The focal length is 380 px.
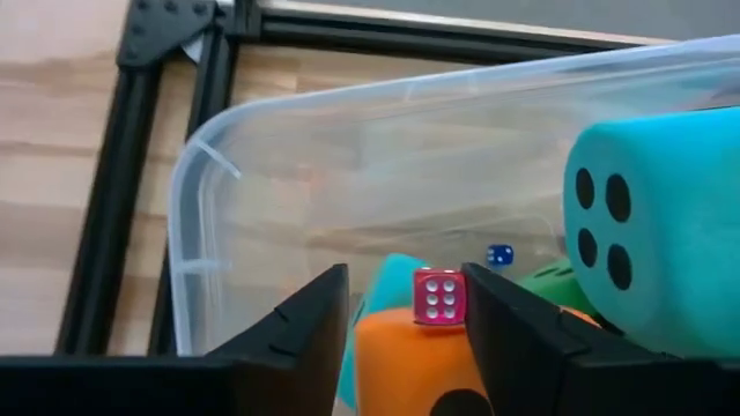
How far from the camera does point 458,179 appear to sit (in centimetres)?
28.0

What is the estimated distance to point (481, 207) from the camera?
0.907 ft

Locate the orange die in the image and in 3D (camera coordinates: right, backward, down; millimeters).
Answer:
[417,370], at (12, -97, 41)

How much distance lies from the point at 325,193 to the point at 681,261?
209mm

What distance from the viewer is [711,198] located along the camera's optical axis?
0.344 ft

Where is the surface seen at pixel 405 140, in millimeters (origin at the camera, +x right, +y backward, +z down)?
(24, -284, -54)

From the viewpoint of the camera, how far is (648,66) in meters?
0.145

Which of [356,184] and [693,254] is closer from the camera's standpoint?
[693,254]

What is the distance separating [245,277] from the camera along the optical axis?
259 millimetres

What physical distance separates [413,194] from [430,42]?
0.119 metres

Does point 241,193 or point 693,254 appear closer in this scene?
point 693,254

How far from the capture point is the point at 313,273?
10.30 inches

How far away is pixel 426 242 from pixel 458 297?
6.65 inches

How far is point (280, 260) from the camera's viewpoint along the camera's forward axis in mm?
263

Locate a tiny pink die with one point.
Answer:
(439, 297)

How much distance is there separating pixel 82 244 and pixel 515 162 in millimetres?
306

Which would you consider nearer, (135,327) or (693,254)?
(693,254)

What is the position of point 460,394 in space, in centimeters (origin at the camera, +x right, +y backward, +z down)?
(2.2, -9.4, 4.6)

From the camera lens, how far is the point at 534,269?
0.268 metres
